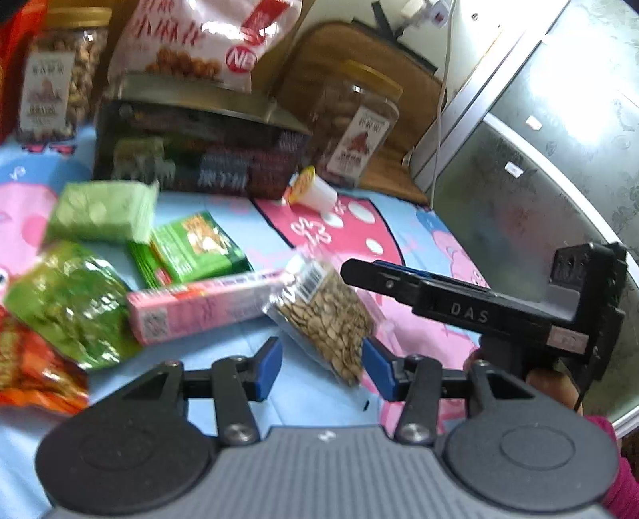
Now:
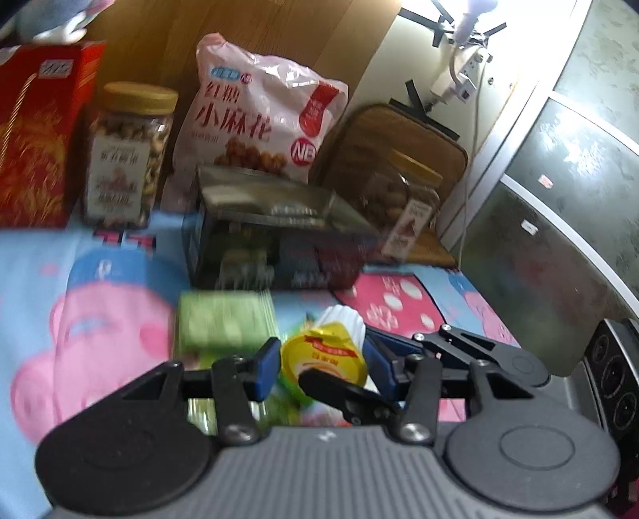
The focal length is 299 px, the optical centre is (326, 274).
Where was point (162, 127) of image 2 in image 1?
[90, 37]
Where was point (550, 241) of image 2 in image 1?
[536, 186]
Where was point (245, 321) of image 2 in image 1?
[114, 207]
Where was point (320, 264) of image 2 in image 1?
[234, 163]
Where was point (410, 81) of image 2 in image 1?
[377, 2]
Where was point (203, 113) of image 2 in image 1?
[137, 25]
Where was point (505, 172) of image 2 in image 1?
[489, 111]
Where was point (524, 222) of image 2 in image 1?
[508, 165]
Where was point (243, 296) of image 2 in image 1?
[125, 185]
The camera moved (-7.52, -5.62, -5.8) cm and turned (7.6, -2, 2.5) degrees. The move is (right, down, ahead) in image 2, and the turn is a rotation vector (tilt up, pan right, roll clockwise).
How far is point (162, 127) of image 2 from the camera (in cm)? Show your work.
In image 1: (90, 37)
Lens distortion: too large to triangulate
Depth ≈ 25.0 cm
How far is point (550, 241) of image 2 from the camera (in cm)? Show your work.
In image 1: (536, 186)
Lens distortion: too large to triangulate
Depth ≈ 53.4 cm
